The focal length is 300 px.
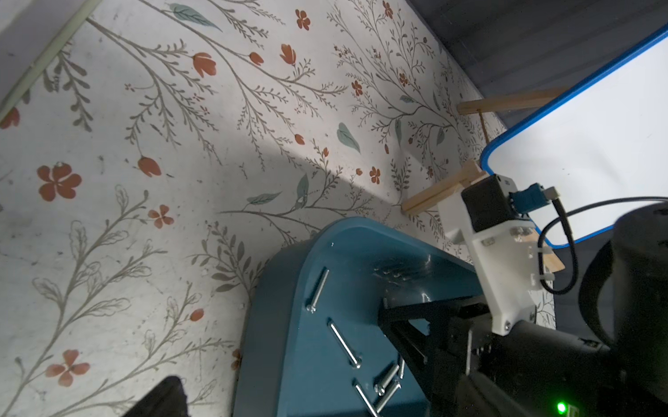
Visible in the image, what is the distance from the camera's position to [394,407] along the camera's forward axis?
25.4 cm

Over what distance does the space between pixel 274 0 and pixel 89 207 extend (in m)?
0.19

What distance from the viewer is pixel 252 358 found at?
0.506 ft

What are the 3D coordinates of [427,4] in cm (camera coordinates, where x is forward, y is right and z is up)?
(43.4, 12.8, 26.5)

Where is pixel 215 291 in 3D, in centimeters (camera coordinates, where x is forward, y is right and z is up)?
(17.0, -7.0, -4.6)

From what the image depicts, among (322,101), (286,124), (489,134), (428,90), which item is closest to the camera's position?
(286,124)

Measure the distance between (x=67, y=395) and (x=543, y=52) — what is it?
0.63 metres

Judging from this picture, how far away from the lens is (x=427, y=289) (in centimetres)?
30.1

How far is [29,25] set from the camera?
0.11 m

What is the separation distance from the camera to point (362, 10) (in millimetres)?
313

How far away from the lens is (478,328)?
0.569ft

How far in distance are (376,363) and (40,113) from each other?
0.854 ft

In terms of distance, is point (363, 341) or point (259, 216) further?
point (363, 341)

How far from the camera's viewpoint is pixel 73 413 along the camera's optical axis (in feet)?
0.40

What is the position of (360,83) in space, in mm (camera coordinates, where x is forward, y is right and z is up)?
(295, 25, 113)

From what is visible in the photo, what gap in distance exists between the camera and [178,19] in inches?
7.07

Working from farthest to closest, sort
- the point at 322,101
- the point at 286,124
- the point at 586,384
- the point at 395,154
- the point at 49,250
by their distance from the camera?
1. the point at 395,154
2. the point at 322,101
3. the point at 286,124
4. the point at 586,384
5. the point at 49,250

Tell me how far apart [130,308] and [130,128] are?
87 mm

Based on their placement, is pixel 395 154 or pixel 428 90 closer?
pixel 395 154

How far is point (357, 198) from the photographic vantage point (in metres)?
0.27

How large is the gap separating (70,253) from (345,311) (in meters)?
0.17

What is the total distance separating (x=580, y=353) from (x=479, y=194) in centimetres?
9.5
